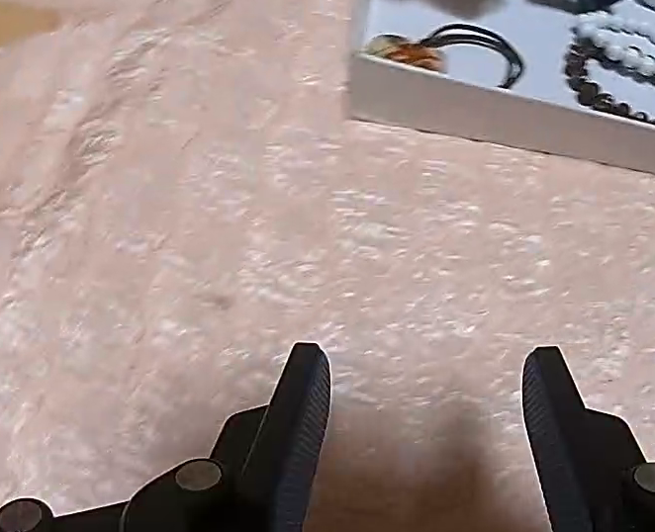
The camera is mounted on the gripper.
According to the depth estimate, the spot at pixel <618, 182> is 9 inches from the camera.
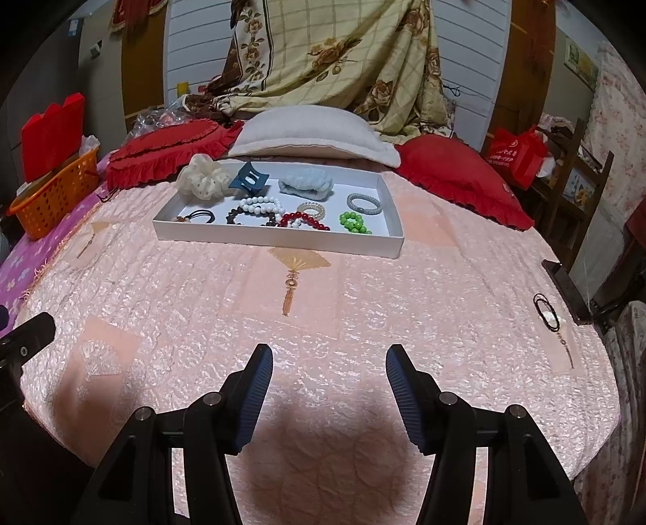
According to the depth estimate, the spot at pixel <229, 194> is 15 inches from the camera.
